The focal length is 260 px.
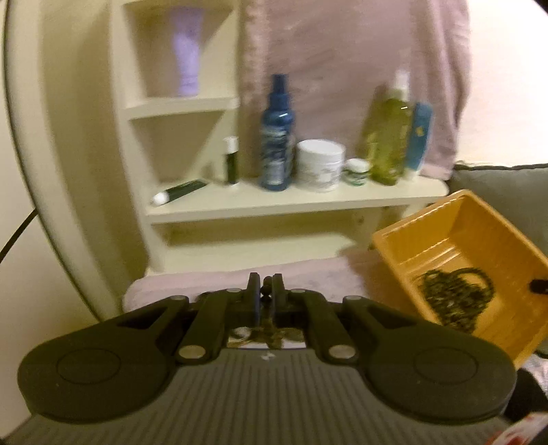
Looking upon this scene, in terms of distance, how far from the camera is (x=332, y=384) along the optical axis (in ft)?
0.156

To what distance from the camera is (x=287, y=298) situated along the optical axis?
4.11 inches

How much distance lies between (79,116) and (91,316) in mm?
386

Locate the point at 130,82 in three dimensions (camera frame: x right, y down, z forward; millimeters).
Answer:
(-146, -144, 211)

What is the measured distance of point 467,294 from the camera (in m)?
0.257

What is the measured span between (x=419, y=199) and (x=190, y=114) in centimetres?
35.8

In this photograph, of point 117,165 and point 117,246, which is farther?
point 117,246

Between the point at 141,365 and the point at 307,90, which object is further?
the point at 307,90

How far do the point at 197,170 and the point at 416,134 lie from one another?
1.162 feet

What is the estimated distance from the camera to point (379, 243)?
12.58 inches

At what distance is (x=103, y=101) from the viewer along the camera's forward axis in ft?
0.900

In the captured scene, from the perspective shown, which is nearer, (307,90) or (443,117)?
(307,90)

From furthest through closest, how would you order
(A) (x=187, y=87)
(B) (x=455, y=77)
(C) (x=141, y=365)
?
(B) (x=455, y=77), (A) (x=187, y=87), (C) (x=141, y=365)

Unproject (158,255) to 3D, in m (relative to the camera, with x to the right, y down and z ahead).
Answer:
(-0.152, 0.049, 0.324)

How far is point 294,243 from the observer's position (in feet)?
1.333

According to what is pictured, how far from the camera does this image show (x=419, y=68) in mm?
304

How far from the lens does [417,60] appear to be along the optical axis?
0.963 ft

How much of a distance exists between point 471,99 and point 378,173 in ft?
1.134

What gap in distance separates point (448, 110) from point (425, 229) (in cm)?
22.7

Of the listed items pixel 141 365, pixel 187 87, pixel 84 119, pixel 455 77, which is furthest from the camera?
pixel 455 77

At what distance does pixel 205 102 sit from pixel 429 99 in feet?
1.185

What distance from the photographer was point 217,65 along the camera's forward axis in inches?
11.09

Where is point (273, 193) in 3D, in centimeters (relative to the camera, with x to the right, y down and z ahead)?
(0.4, -3.4, 33.5)
